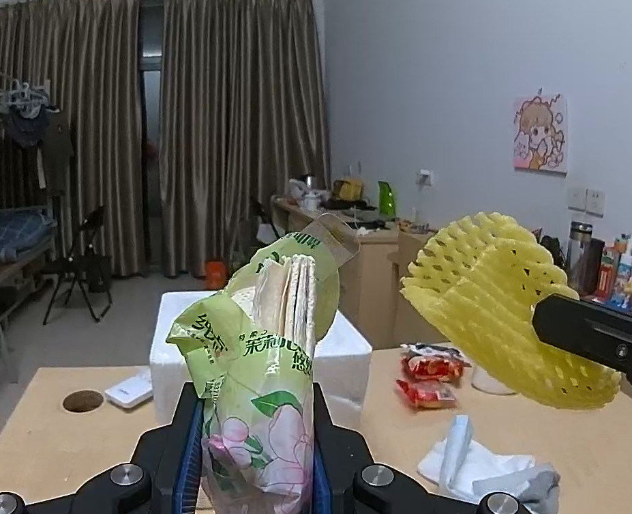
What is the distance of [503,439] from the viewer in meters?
0.426

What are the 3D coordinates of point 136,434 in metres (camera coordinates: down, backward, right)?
(0.193, -0.396, -0.191)

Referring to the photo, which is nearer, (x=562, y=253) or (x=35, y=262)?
(x=562, y=253)

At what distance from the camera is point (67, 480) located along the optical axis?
0.305 meters

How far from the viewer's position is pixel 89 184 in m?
3.043

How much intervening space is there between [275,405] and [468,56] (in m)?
1.986

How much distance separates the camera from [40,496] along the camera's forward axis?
274 millimetres

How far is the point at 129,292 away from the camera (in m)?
2.962

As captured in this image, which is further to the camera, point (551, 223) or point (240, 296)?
point (551, 223)

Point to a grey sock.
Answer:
(485, 466)

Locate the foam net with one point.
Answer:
(499, 308)

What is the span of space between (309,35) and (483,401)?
3.532m

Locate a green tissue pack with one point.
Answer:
[266, 377]

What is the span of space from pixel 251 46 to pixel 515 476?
3.555m

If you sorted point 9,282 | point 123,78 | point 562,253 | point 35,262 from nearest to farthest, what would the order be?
point 562,253, point 9,282, point 35,262, point 123,78

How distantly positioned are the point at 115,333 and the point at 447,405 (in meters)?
2.196

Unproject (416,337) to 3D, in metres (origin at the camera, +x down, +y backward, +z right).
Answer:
(0.237, -1.230, 0.306)

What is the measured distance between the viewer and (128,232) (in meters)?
3.225

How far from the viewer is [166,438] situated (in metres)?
0.081

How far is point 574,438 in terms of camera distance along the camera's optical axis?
0.418 m
